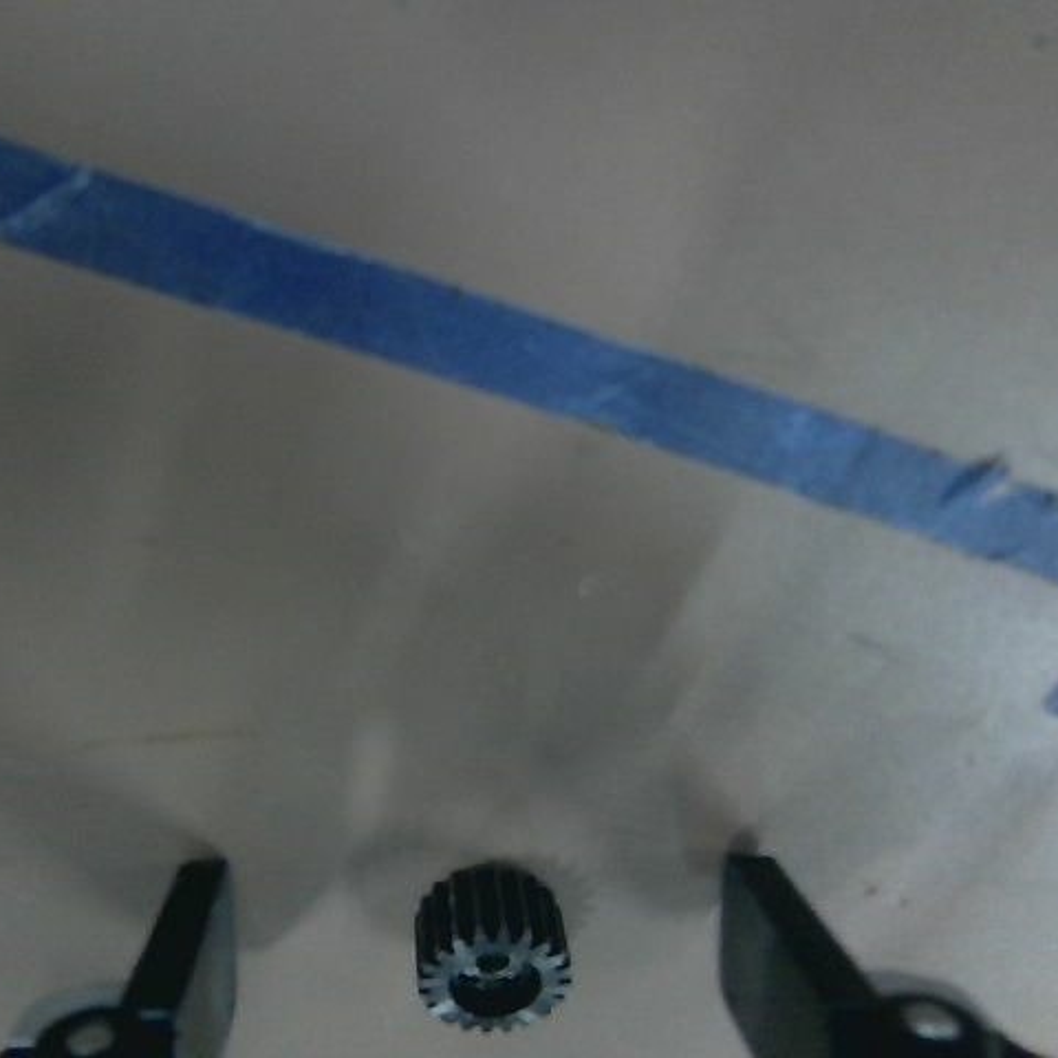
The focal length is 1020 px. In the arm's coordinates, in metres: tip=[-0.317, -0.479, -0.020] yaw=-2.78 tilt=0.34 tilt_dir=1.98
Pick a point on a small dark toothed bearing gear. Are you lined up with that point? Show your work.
Small dark toothed bearing gear: pixel (492, 953)
Going straight down, the gripper lands at: (473, 899)
Gap right in the image: about 0.001 m
Gap up in the image: about 0.006 m, after correcting for the viewing angle (in raw pixels, the point is below the landing spot)
Image right, in the arm's axes = (cos(yaw), sin(yaw)) = (cos(-2.78), sin(-2.78)) = (-0.935, -0.354)
Image up, in the arm's axes = (-sin(yaw), cos(yaw)) = (0.354, -0.935)
Move = gap right * image right + gap up * image up = 0.001 * (-0.935, -0.354) + 0.006 * (0.354, -0.935) = (0.001, -0.006) m
Target = tip + move = (-0.317, -0.479) + (0.001, -0.006) = (-0.316, -0.485) m
Distance to move = sqrt(0.001^2 + (-0.006)^2) = 0.006 m
Lined up (within 0.02 m)? 0.006 < 0.02, so yes
